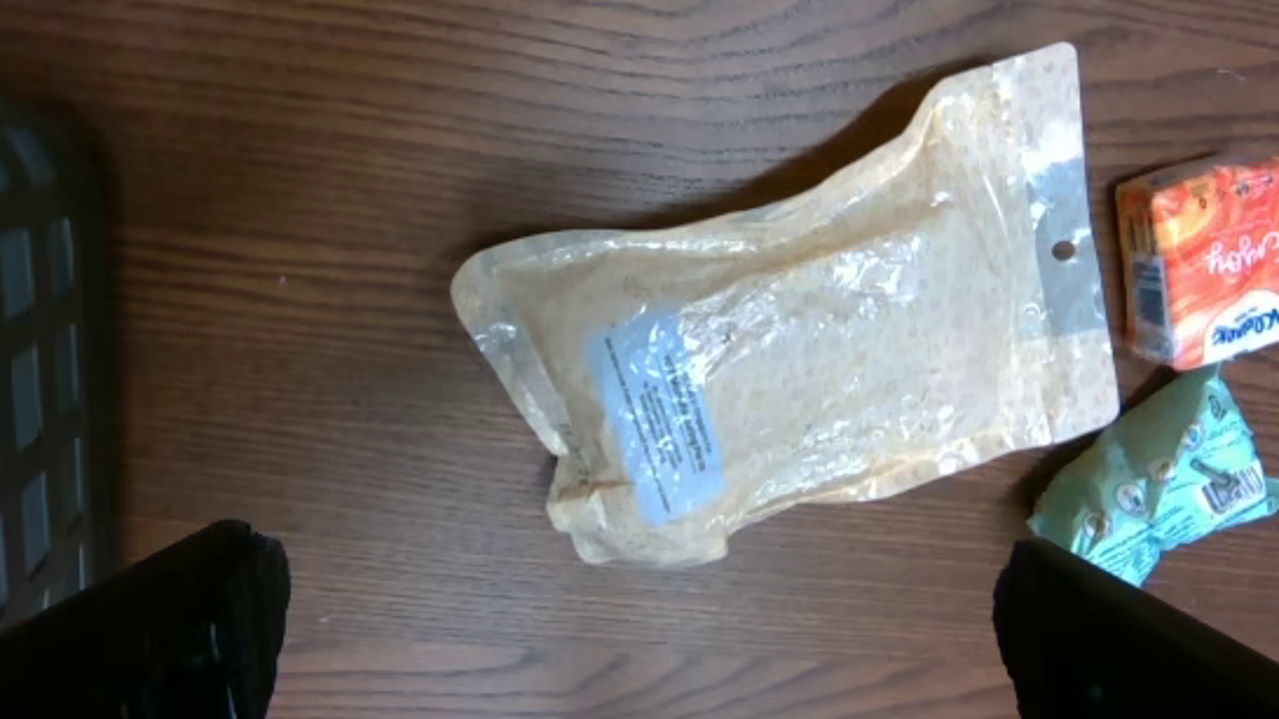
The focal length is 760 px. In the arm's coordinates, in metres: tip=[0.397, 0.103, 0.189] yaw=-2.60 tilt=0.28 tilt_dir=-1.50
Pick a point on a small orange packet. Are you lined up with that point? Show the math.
Small orange packet: pixel (1205, 218)
Spot straight below the gripper: (567, 298)
Error right in the picture ≈ 0.237 m
Error up in the picture ≈ 0.025 m
Picture right, in the arm's axes = (cos(yaw), sin(yaw)) = (cos(-2.60), sin(-2.60)) = (-0.857, -0.516)
Picture up, in the arm's axes = (-sin(yaw), cos(yaw)) = (0.516, -0.857)
Move = error right × picture right + error up × picture up = 0.237 × (-0.857, -0.516) + 0.025 × (0.516, -0.857) = (-0.190, -0.144) m
Target = tip + move = (0.397, 0.103) + (-0.190, -0.144) = (0.207, -0.041) m
Distance to move = √((-0.190)² + (-0.144)²) = 0.238 m
Lined up (within 0.02 m)? 0.238 ≥ 0.02, so no
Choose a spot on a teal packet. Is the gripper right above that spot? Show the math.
Teal packet: pixel (1170, 483)
Spot straight below the gripper: (567, 298)
Error right in the picture ≈ 0.237 m
Error up in the picture ≈ -0.078 m
Picture right, in the arm's axes = (cos(yaw), sin(yaw)) = (cos(-2.60), sin(-2.60)) = (-0.857, -0.516)
Picture up, in the arm's axes = (-sin(yaw), cos(yaw)) = (0.516, -0.857)
Move = error right × picture right + error up × picture up = 0.237 × (-0.857, -0.516) + (-0.078) × (0.516, -0.857) = (-0.243, -0.055) m
Target = tip + move = (0.397, 0.103) + (-0.243, -0.055) = (0.154, 0.048) m
Distance to move = √((-0.243)² + (-0.055)²) = 0.249 m
Lined up (within 0.02 m)? 0.249 ≥ 0.02, so no
